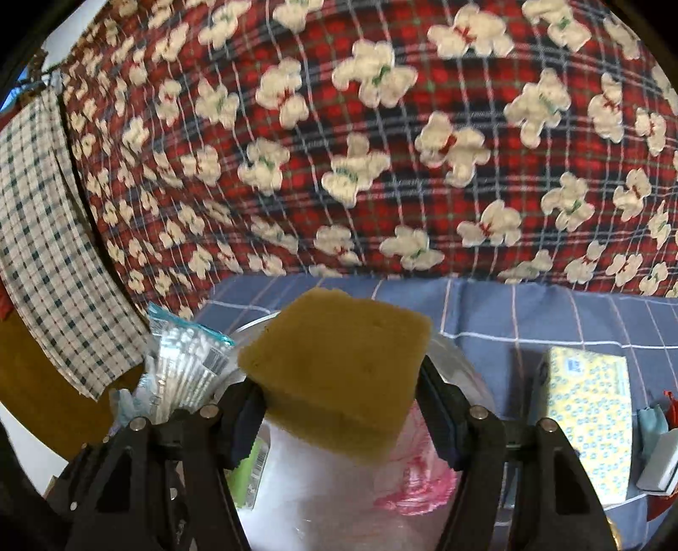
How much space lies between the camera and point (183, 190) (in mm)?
342

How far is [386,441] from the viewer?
0.080 m

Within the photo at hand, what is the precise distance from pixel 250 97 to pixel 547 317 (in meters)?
0.423

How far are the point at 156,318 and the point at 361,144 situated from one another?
234mm

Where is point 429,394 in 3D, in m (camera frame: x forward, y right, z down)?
(0.087, 0.032, 0.038)

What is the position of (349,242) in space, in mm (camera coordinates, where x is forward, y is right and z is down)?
(325, 10, -63)

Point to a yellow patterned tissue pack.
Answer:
(587,416)

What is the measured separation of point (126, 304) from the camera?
0.592m

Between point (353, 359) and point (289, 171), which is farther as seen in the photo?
point (289, 171)

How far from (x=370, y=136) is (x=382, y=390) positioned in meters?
0.229

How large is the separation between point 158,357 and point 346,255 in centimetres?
26.4

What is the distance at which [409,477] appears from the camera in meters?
0.121

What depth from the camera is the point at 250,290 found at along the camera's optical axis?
41.5 cm

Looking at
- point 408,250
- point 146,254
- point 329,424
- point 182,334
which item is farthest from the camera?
point 146,254

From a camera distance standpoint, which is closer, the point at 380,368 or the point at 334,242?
the point at 380,368

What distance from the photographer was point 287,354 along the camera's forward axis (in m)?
0.099

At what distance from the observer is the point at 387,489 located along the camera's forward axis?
12.6 centimetres

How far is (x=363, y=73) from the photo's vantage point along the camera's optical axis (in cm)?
17.5
